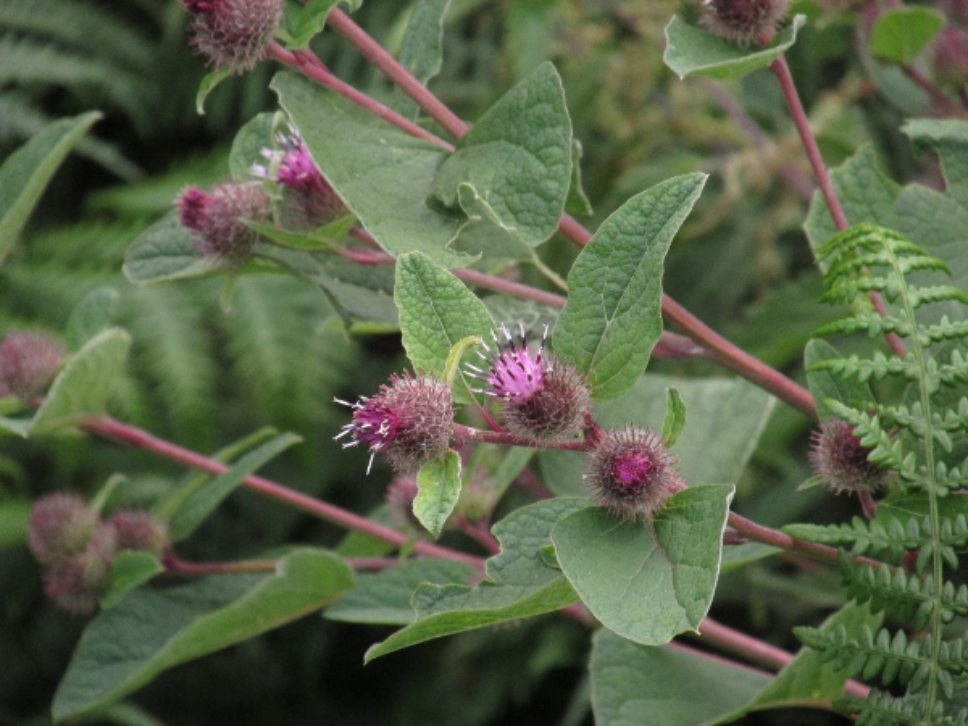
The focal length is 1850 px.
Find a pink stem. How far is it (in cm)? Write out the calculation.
Location: (268, 488)
Edges: (84, 423), (481, 565)
Apparent size = sqrt((481 - 84)^2 + (565 - 423)^2) = 422 px
True size: about 11.5 cm
Depth = focal length * true size / apparent size = 1850 * 11.5 / 422 = 50.4 cm
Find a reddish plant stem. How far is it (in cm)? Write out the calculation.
Location: (579, 231)
Edges: (328, 18), (812, 415)
Apparent size = sqrt((812 - 328)^2 + (415 - 18)^2) = 626 px
True size: about 14.4 cm
Depth = focal length * true size / apparent size = 1850 * 14.4 / 626 = 42.6 cm
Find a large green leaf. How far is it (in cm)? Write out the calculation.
Location: (191, 626)
Edges: (55, 694), (342, 562)
Apparent size = sqrt((342 - 55)^2 + (694 - 562)^2) = 316 px
True size: about 8.4 cm
Depth = focal length * true size / apparent size = 1850 * 8.4 / 316 = 49.2 cm
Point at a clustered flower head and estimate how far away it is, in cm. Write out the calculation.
Location: (84, 547)
Edges: (37, 559), (163, 526)
Apparent size = sqrt((163 - 37)^2 + (559 - 526)^2) = 130 px
True size: about 3.6 cm
Depth = focal length * true size / apparent size = 1850 * 3.6 / 130 = 51.2 cm
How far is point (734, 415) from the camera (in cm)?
49.5
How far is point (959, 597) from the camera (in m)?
0.384
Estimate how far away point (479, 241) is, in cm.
44.6
